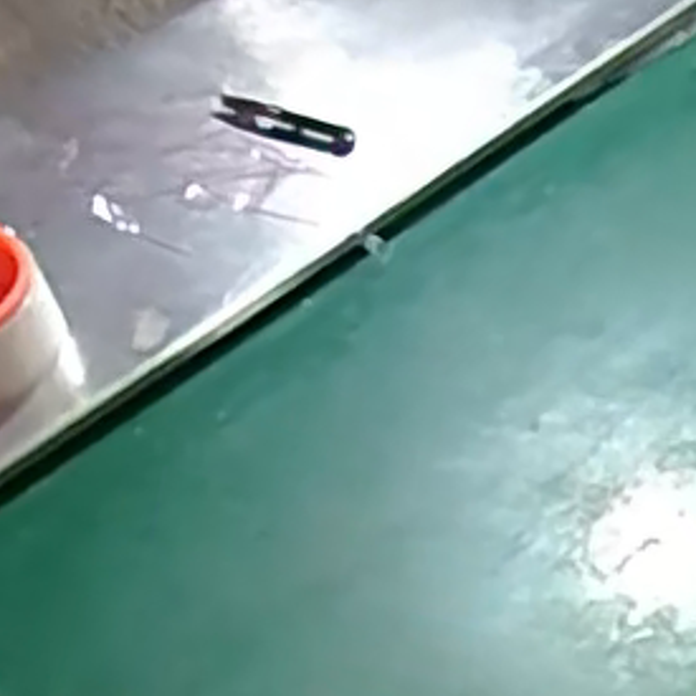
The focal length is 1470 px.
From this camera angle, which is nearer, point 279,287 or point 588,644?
point 588,644

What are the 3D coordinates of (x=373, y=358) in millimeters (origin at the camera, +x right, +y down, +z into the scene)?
(16, 6, 897)

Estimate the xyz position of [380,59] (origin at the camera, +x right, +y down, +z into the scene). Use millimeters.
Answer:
(23, -194, 1015)

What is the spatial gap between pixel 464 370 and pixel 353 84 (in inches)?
9.09

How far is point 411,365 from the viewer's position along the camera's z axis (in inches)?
34.96

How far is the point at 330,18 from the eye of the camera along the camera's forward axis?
1.049 metres

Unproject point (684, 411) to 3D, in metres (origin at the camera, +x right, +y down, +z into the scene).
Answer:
(0.196, 0.036, 0.841)

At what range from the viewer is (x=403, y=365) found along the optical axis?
0.888 m

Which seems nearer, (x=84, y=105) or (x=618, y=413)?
(x=618, y=413)

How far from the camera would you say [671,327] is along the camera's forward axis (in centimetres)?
88.0

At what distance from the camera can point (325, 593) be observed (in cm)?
80.4

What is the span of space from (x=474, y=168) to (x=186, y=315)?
21.5cm

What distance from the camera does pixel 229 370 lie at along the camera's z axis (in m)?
0.899

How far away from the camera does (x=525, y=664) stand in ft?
2.524

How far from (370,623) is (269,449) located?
0.129 meters

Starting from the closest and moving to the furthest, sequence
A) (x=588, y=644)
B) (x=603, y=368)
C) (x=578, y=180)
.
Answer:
(x=588, y=644) → (x=603, y=368) → (x=578, y=180)

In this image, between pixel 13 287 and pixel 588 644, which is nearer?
pixel 588 644

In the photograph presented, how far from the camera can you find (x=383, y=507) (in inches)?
32.73

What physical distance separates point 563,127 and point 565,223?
0.262 ft

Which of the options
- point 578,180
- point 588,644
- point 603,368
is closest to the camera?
point 588,644

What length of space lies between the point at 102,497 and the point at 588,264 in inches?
13.00

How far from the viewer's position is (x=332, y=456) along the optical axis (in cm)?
85.8

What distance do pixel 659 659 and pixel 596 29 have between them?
45.0cm
